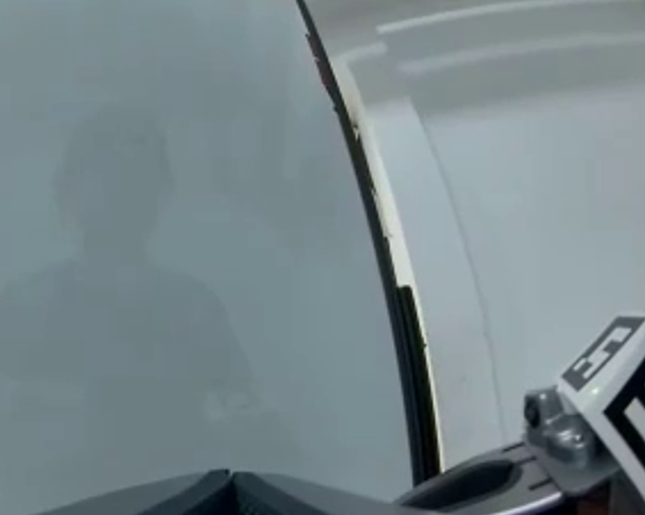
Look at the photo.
| point column 333, row 167 depth from viewpoint (inches) | 15.4 |
| point column 245, row 456 z-depth (inches) | 7.7 |
| point column 188, row 315 compared to point column 523, row 119, nearer | point column 188, row 315 |
| estimated depth of point column 468, row 142 (inches) | 29.7 |
| point column 12, row 486 depth from viewpoint (inches) | 3.8 |
| spatial distance point column 523, row 119 to point column 133, row 274 (inches) | 34.7 |
